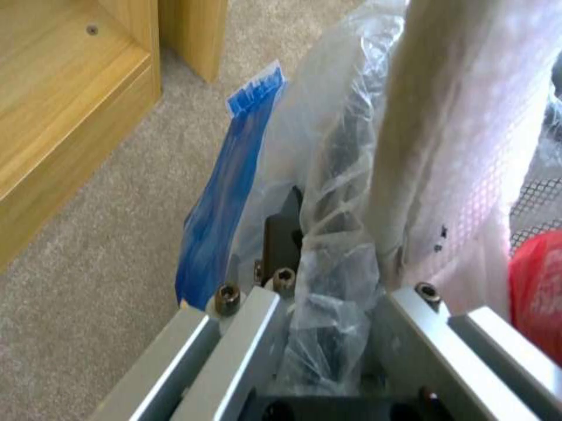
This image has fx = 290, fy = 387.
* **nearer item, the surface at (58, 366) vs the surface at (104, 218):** The surface at (58, 366)
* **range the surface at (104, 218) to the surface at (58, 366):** 0.150 m
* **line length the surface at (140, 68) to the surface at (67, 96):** 0.097 m
